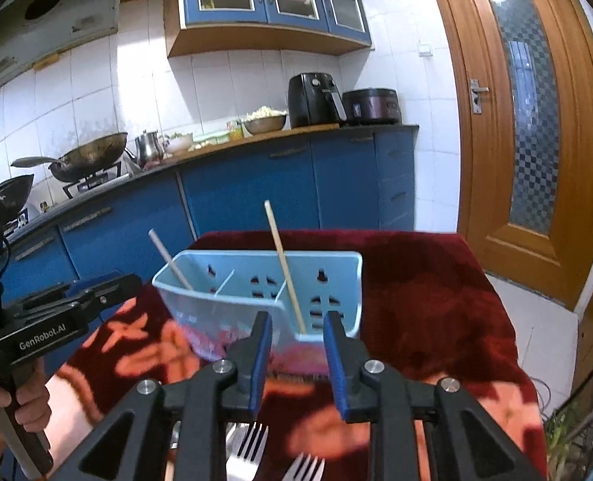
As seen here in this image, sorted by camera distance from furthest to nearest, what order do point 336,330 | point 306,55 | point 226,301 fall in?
point 306,55 > point 226,301 > point 336,330

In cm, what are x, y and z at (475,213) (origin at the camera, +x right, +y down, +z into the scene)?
(95.5, -15.9, 112.5)

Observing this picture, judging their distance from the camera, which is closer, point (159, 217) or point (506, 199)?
point (159, 217)

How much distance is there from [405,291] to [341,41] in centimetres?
142.1

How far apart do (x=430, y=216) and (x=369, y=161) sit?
59.3 centimetres

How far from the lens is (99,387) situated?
7.96 inches

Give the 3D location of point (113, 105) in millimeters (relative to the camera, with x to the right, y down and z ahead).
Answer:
(-793, -603, 787)

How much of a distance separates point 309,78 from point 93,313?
1198 millimetres

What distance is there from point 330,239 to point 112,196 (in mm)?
555

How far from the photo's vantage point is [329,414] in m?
0.175

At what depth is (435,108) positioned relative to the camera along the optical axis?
3.554 feet

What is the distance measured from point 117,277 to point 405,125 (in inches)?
53.81

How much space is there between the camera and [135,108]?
2.807 feet

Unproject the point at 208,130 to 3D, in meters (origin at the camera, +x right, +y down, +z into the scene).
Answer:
(-0.419, -0.531, 1.097)

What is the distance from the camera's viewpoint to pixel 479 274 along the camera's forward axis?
29.5 cm

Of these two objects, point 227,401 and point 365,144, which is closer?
point 227,401

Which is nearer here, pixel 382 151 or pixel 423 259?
pixel 423 259

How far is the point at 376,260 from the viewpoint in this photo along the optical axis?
38.3 centimetres

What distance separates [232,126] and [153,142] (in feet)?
1.260

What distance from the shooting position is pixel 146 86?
2.785 ft

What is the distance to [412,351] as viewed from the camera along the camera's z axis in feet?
0.753

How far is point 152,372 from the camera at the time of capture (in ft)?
0.748

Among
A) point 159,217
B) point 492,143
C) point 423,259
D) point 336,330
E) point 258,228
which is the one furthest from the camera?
point 492,143
